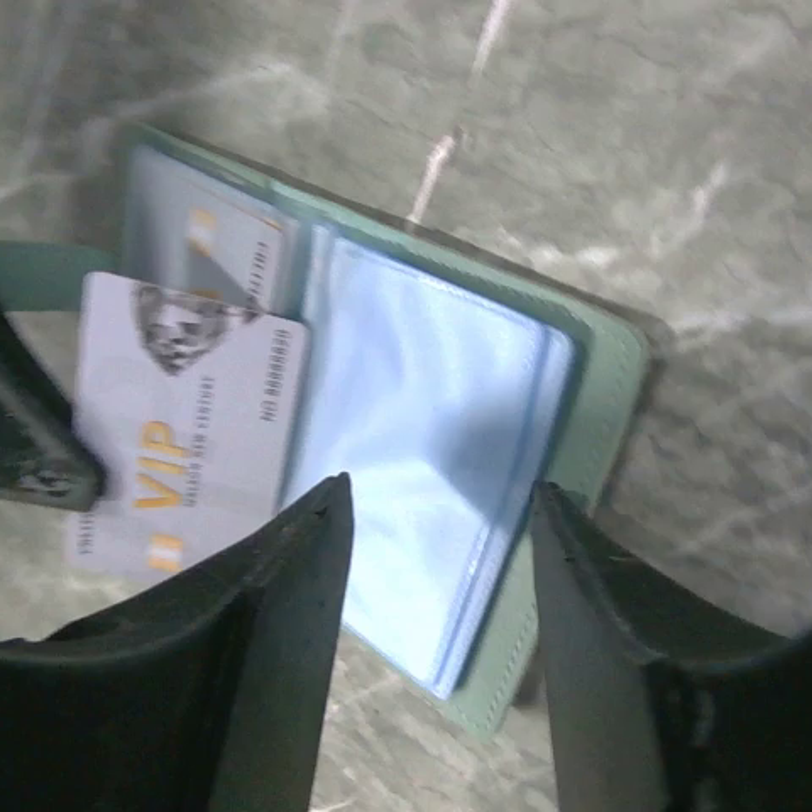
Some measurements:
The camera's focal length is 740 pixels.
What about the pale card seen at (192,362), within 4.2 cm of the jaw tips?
no

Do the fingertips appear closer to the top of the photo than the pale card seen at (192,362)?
no

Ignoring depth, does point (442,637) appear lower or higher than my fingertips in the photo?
lower

